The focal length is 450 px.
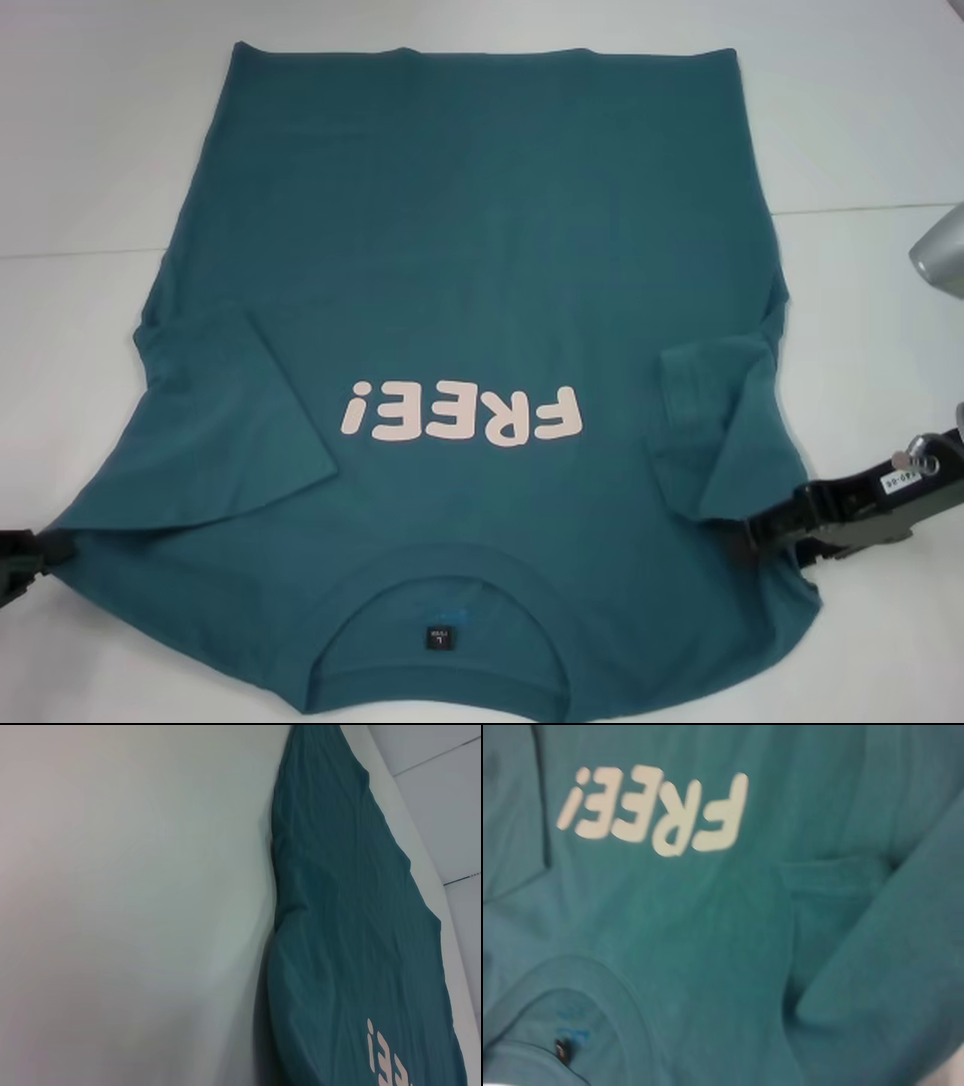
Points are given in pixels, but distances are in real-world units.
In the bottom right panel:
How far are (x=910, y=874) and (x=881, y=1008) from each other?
6.0 cm

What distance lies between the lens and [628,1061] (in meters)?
0.282

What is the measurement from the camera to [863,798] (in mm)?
228

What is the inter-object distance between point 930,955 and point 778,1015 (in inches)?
3.11

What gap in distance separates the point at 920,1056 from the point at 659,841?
0.199m

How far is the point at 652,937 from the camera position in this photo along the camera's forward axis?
290mm

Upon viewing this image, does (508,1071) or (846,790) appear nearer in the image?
(846,790)

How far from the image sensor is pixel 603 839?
336 mm

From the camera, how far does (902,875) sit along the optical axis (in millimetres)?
201

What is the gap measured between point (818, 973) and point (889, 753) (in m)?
0.113

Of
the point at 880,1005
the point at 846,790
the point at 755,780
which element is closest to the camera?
the point at 880,1005

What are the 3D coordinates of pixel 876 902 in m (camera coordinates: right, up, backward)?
(0.068, 0.003, -0.208)

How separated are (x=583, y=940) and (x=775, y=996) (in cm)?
15.8

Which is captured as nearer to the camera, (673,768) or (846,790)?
(846,790)

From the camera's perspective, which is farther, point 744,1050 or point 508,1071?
point 508,1071

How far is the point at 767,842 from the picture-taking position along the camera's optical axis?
25.5 centimetres

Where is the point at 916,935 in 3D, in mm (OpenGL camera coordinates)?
(80, -12, -195)

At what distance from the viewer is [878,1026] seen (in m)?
0.201

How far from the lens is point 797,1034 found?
22.2 cm

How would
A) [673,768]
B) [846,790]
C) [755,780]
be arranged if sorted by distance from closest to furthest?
[846,790] < [755,780] < [673,768]

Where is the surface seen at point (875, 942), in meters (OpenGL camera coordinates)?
(0.066, -0.015, -0.203)

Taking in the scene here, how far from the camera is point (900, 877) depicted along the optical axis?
0.202 metres

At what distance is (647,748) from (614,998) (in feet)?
0.578
